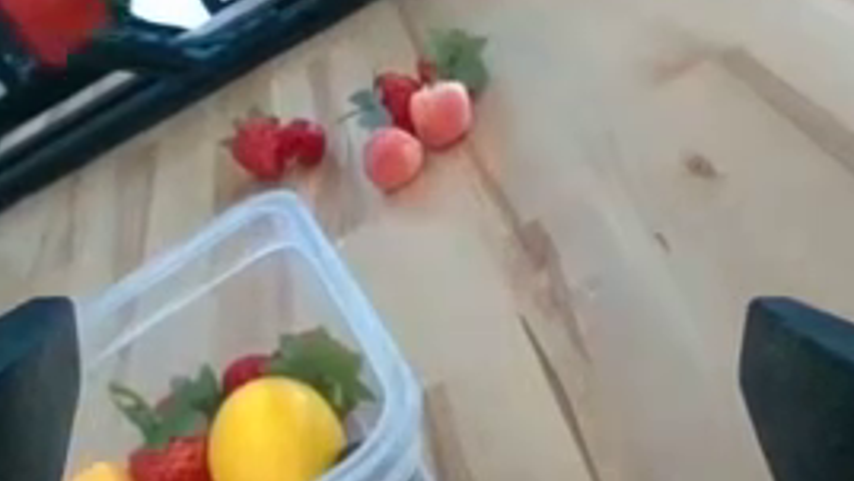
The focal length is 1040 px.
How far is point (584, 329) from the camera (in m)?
0.344
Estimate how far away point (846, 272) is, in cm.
30.5
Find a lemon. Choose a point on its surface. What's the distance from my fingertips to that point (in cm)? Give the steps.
Where the fingertips would meet: at (444, 344), depth ~ 10.9 cm
Lemon: at (272, 444), depth ~ 31.7 cm
Forward = object depth - fingertip depth = 31.7 - 10.9 = 20.8 cm
Right of the fingertips ~ -3.3 cm
Down from the fingertips ~ 6.6 cm
Distance = sqrt(forward**2 + right**2 + down**2) = sqrt(20.8**2 + (-3.3)**2 + 6.6**2) = 22.1 cm
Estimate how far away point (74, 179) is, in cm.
74.2
